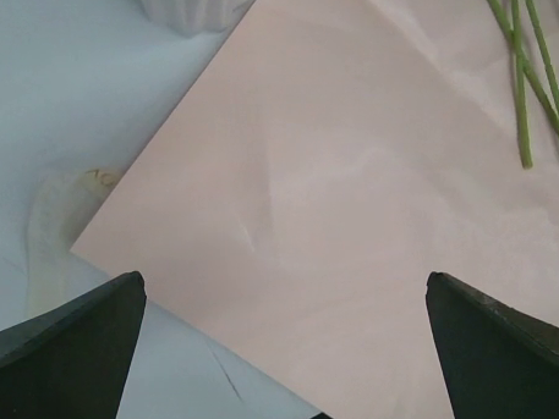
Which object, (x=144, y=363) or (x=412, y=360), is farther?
(x=412, y=360)

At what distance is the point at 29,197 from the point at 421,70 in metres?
0.297

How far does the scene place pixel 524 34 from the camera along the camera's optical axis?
373 millimetres

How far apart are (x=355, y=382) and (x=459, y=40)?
0.281 m

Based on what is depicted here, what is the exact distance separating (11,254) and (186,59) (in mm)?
182

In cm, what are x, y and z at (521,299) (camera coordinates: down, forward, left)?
(7.7, 40.1, -20.7)

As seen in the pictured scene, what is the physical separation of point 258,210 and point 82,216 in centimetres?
12.4

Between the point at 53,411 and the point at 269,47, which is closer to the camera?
the point at 53,411

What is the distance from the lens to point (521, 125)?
38.0 centimetres

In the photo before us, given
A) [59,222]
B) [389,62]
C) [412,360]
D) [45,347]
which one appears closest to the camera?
[45,347]

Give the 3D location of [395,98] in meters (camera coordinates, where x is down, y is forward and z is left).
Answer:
(-0.084, 0.364, -0.088)

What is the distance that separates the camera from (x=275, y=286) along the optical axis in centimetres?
36.5

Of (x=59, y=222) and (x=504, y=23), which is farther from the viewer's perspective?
(x=504, y=23)

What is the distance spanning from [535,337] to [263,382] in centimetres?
31.1

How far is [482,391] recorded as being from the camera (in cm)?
10.5

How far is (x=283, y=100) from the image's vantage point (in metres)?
0.351

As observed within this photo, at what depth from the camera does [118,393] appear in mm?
127

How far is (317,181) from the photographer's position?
1.186 ft

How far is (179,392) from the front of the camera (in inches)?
14.26

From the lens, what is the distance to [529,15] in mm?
371

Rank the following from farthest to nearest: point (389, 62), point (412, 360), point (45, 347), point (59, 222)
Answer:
1. point (412, 360)
2. point (389, 62)
3. point (59, 222)
4. point (45, 347)

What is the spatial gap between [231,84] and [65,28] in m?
0.115

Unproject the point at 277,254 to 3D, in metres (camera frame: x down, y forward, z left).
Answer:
(0.034, 0.363, 0.002)
